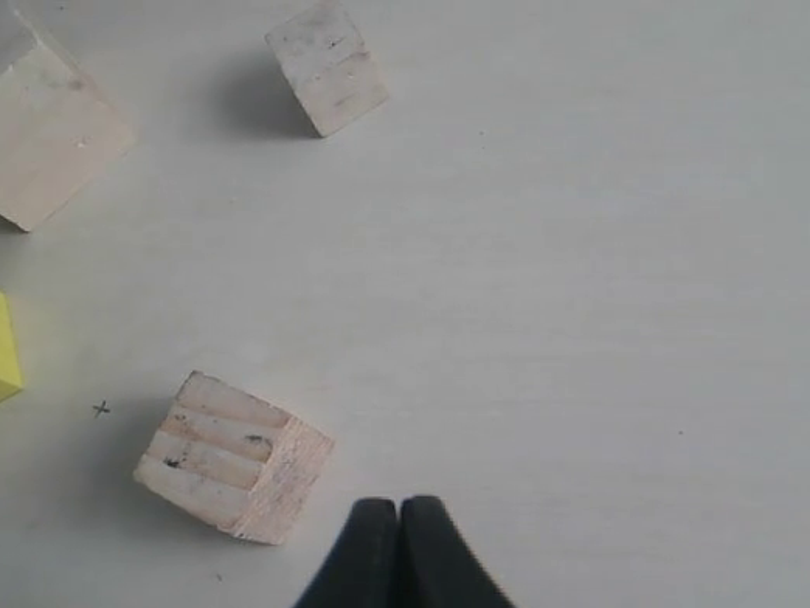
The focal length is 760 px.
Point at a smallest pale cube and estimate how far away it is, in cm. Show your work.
Location: (230, 458)
Edges: (162, 422), (305, 499)
Size in pixels = √((305 − 162)² + (499 − 422)²) = 162 px
Actual size ≈ 6.7 cm
Depth = focal length × actual size ÷ size in pixels = 760 × 6.7 ÷ 162 = 31.4 cm
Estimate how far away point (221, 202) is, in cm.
39.8
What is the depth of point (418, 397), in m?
0.331
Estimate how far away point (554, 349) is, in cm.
32.1
